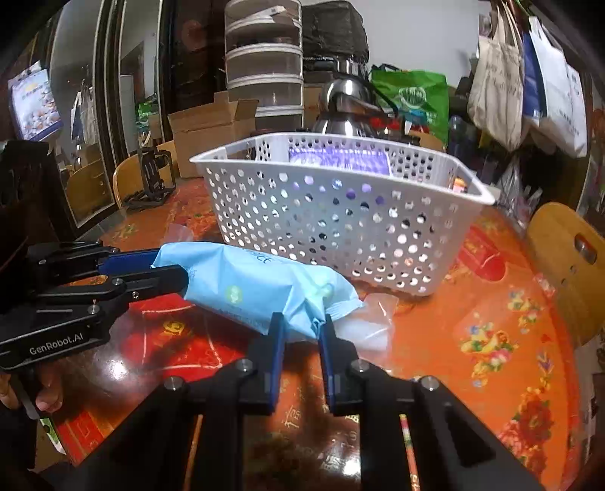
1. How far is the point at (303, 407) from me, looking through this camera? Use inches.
5.7 inches.
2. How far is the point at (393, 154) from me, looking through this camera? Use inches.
11.9 inches.
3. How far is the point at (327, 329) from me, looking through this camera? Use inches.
4.0 inches.
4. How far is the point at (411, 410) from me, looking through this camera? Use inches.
2.4 inches.
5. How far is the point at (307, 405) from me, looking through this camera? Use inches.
5.7 inches.
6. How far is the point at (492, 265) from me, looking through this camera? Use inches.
10.2 inches.
